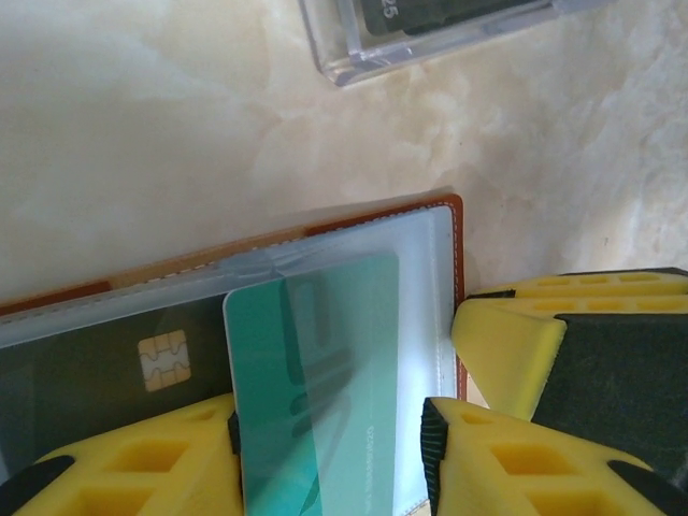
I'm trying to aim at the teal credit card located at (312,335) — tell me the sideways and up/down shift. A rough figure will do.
left 1 centimetre, then up 2 centimetres
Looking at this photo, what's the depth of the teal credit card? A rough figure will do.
about 9 centimetres
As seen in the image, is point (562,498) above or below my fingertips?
below
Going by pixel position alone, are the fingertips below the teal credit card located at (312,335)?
yes
